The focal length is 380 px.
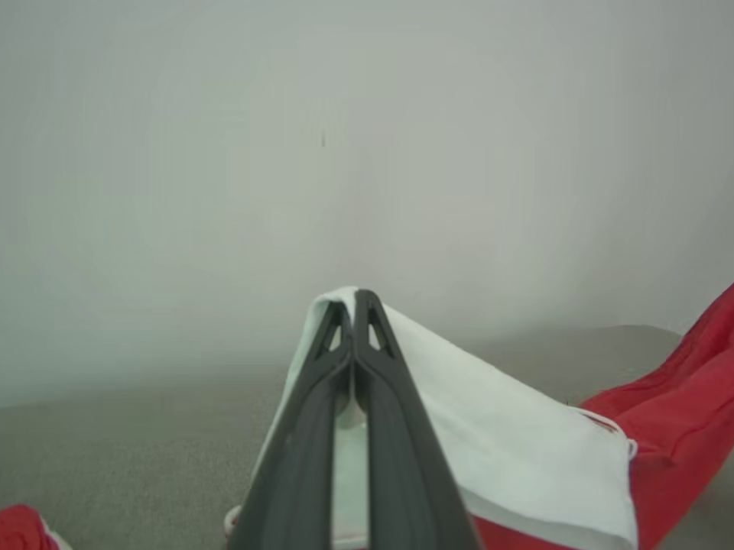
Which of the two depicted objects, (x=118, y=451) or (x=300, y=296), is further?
(x=300, y=296)

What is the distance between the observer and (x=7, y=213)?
1.180ft

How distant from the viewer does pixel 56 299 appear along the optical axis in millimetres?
407

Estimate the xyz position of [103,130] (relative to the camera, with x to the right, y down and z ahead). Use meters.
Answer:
(-0.276, -0.152, 0.365)

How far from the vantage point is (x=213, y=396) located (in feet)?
1.240

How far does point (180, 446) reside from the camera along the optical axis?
12.33 inches

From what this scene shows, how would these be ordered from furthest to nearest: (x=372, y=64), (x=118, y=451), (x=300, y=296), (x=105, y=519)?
(x=300, y=296)
(x=372, y=64)
(x=118, y=451)
(x=105, y=519)

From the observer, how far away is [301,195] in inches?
18.18

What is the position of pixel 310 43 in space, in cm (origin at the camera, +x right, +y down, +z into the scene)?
(-6.4, -26.0, 40.4)

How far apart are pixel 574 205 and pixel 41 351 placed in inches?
30.81

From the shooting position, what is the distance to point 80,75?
1.121 ft

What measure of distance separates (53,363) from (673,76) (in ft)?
3.215

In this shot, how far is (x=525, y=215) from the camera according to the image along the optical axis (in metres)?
0.594

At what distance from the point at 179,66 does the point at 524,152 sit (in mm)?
463

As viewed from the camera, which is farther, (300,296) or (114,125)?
(300,296)

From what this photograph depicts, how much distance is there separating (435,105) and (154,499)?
0.502 metres

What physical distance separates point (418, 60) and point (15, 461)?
56.8 centimetres

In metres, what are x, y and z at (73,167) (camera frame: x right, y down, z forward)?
(-0.310, -0.113, 0.367)

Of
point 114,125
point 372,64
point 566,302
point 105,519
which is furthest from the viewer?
point 566,302

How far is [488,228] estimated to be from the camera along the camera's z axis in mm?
580

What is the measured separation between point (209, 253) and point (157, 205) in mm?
79

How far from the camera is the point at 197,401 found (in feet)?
1.211

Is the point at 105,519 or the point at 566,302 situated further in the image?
the point at 566,302
